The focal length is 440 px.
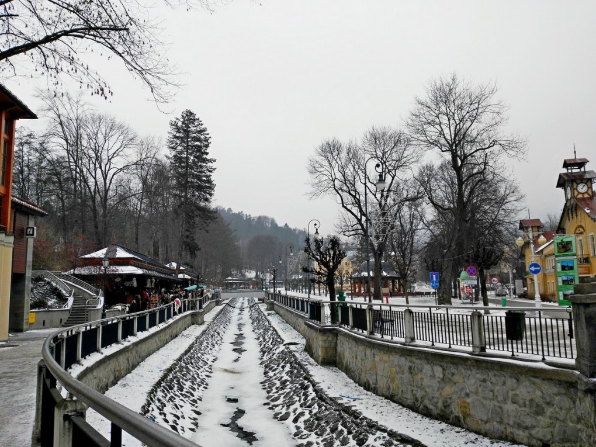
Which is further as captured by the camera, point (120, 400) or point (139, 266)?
point (139, 266)

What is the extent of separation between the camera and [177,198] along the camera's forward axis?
45500 mm

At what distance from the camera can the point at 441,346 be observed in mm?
9438

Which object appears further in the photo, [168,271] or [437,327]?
[168,271]

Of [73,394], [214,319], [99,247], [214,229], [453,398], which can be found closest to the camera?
[73,394]

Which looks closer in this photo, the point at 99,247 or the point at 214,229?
the point at 99,247

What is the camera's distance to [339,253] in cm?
2444

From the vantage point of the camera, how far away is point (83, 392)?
2.58 meters

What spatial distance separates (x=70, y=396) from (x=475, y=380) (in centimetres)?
727

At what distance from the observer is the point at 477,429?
802cm

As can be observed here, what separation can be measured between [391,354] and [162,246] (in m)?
52.8

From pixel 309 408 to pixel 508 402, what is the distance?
5453 millimetres

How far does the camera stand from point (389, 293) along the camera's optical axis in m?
52.7

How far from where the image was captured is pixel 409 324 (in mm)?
10422

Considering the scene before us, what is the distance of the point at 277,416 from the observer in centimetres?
1192

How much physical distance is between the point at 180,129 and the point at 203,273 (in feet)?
98.8

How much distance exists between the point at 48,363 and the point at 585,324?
680 centimetres

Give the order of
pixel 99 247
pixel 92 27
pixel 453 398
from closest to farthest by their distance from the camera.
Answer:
1. pixel 92 27
2. pixel 453 398
3. pixel 99 247

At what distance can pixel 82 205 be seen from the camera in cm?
4112

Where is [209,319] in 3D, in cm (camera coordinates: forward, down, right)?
(3347, 733, -673)

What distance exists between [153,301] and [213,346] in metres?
9.78

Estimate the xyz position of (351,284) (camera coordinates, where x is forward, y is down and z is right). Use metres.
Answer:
(57.12, 7.89, 6.94)

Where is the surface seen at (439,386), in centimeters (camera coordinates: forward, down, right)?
(902, 334, 289)
